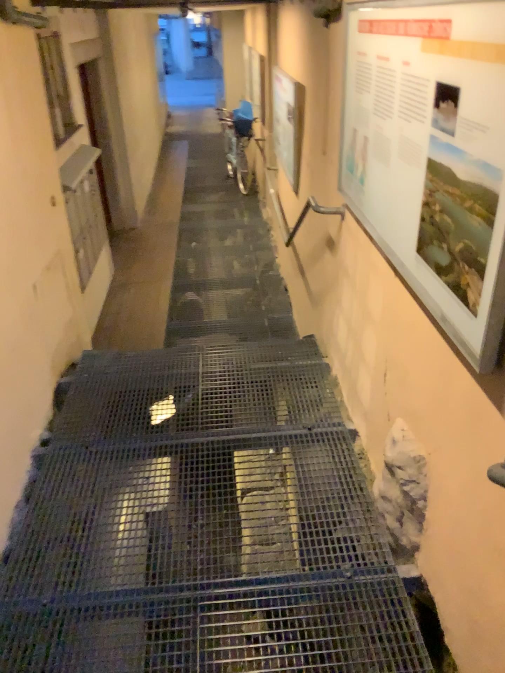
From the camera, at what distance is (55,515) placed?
2.54 meters

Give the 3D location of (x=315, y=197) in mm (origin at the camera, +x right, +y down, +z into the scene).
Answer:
(496, -1020, 4273)

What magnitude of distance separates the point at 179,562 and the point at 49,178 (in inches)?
94.6

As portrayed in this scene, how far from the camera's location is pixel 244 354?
12.2 ft

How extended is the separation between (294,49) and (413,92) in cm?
293

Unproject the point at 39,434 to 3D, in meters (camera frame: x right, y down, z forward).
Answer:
(-1.17, 0.58, 3.05)

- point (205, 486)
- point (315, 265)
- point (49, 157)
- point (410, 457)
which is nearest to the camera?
point (410, 457)

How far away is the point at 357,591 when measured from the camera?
2160mm

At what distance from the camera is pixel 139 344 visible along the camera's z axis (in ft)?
15.1

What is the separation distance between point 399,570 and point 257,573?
0.61 meters

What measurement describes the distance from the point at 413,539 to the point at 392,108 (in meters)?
1.70

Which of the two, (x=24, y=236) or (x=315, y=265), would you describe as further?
(x=315, y=265)

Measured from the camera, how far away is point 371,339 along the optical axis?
8.84 ft

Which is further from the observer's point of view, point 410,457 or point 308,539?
point 308,539

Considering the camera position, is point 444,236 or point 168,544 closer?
point 444,236

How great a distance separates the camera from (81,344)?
4.12 m

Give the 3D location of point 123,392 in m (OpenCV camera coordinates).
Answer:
(-0.78, 0.38, 3.38)

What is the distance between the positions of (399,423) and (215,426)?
1.11 m

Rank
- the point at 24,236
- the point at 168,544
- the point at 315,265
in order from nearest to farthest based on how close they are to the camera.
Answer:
the point at 168,544 → the point at 24,236 → the point at 315,265

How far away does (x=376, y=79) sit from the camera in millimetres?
2326

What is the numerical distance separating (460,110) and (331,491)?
5.78 feet

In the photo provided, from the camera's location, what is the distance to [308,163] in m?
4.39

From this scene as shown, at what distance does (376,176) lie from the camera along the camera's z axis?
2371 mm
